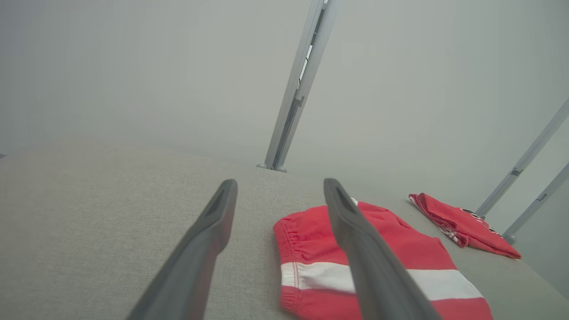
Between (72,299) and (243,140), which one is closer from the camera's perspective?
(72,299)

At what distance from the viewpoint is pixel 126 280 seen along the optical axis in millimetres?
196

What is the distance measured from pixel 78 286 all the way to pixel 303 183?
14.73 inches

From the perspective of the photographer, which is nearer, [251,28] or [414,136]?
[251,28]

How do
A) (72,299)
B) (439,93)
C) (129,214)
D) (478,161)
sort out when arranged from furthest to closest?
(478,161), (439,93), (129,214), (72,299)

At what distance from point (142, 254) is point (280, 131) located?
573 mm

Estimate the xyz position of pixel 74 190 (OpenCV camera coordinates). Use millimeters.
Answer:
(-271, 27, 270)

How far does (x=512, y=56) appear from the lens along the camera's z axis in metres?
0.67

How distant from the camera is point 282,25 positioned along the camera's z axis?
584 mm

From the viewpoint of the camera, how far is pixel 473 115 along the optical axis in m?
0.77

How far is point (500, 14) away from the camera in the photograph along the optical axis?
608 millimetres

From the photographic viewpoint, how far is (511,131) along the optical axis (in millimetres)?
807

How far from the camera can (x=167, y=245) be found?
0.783 ft

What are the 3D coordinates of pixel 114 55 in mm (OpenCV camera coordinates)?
(-456, -306, 567)

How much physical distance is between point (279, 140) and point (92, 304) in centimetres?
64.1

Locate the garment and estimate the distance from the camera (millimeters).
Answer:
[400, 240], 295 millimeters

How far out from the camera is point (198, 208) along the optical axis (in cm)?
30.1

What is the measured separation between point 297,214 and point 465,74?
80.2 cm
